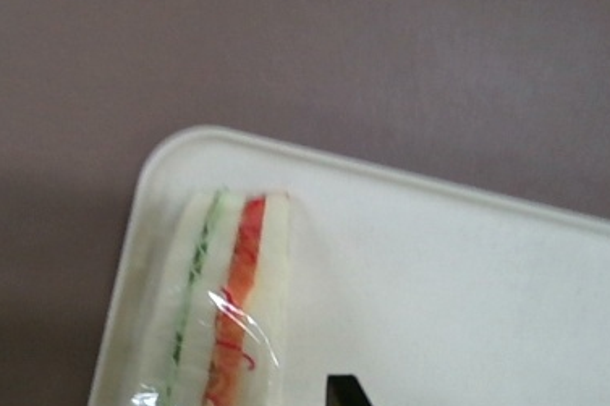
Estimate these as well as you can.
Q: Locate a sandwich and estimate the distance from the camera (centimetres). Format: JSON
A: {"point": [207, 364], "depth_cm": 26.9}
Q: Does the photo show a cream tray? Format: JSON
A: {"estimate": true}
